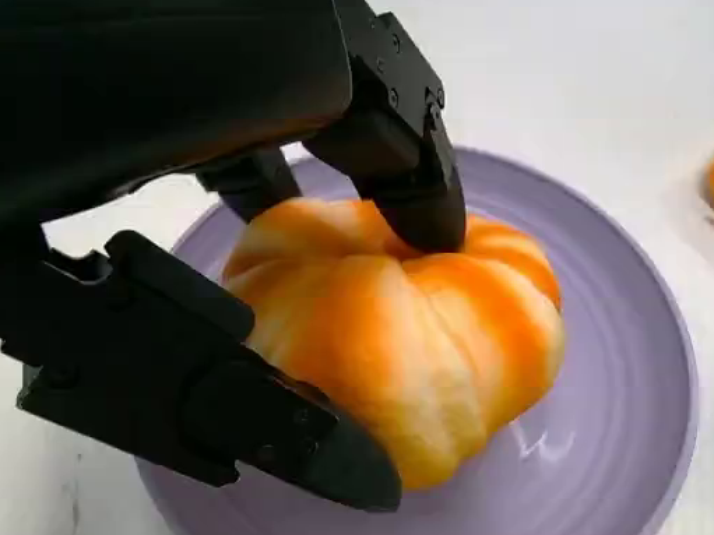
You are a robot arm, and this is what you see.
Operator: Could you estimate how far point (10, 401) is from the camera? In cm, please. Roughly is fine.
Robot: 22 cm
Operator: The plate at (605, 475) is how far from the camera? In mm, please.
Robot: 181 mm
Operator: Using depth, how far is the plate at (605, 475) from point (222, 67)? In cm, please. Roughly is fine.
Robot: 18 cm
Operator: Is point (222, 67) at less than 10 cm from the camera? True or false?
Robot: true
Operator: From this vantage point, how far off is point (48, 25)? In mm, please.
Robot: 54 mm
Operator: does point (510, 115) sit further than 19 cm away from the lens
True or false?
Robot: true
